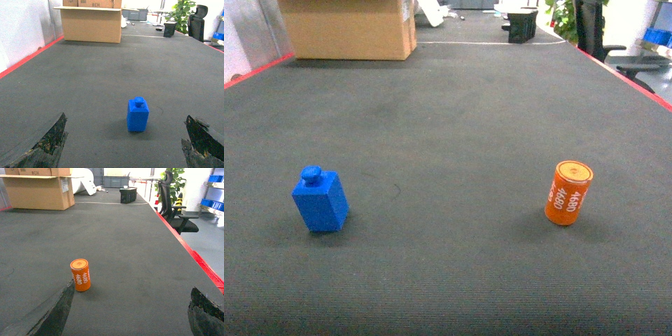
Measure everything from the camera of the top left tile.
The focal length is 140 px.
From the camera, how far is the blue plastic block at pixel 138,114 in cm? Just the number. 33.5
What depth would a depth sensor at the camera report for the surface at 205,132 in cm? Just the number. 7.9
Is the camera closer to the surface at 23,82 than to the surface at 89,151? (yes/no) No.
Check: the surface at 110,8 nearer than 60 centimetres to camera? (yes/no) No.
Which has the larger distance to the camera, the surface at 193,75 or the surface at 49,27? surface at 49,27
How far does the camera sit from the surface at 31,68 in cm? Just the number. 67.5
